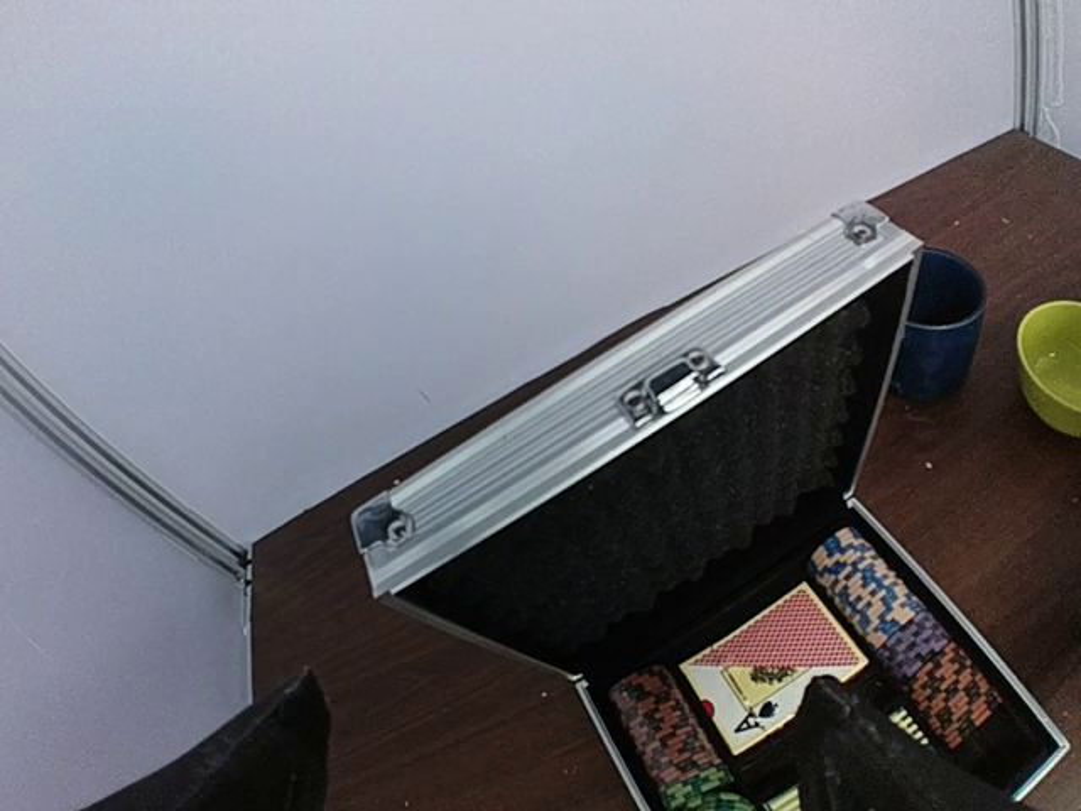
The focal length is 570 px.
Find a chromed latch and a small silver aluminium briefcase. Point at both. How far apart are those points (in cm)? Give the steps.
Chromed latch: pixel (684, 379), depth ≈ 15.1 cm
Small silver aluminium briefcase: pixel (602, 533), depth ≈ 22.0 cm
Offset across the image ≈ 5.7 cm
Depth offset = 22.0 - 15.1 = 6.9 cm
Distance = sqrt(offset across the image^2 + depth offset^2) = sqrt(5.7^2 + 6.9^2) = 8.9 cm
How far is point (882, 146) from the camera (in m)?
0.509
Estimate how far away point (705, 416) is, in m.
0.195
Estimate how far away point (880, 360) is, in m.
0.209
